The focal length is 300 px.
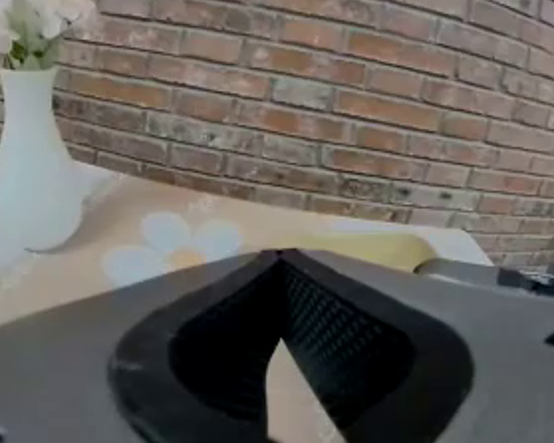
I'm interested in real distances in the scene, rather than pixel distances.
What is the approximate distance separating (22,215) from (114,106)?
0.373 metres

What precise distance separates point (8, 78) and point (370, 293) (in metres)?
0.329

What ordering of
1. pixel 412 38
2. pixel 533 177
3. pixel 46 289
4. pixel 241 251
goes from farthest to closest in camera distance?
pixel 533 177 > pixel 412 38 > pixel 241 251 > pixel 46 289

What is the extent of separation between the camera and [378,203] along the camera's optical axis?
2.241 ft

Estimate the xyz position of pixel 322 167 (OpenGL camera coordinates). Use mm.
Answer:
(97, 110, -630)

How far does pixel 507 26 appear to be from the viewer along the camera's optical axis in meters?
0.447

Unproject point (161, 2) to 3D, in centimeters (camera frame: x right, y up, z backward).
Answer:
(-22.4, 39.3, -43.5)

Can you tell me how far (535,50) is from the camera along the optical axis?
1.553 feet

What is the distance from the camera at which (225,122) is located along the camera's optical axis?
57.3 centimetres

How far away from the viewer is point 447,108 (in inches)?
21.77

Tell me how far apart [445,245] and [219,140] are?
46.6 centimetres

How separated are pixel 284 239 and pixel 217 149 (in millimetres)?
273

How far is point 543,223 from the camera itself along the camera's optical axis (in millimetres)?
749

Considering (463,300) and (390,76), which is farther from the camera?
(390,76)

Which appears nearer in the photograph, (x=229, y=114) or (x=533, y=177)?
(x=229, y=114)

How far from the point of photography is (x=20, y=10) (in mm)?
157

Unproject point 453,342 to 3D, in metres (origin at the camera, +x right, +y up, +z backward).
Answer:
(0.037, -0.029, -0.064)

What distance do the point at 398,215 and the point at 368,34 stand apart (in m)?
0.421

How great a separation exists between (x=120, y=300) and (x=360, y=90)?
0.564m

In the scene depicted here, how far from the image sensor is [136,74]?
0.517 meters

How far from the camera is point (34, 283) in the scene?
283 mm

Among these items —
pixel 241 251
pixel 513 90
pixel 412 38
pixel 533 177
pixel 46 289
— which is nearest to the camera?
pixel 46 289

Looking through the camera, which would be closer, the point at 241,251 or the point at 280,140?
the point at 241,251
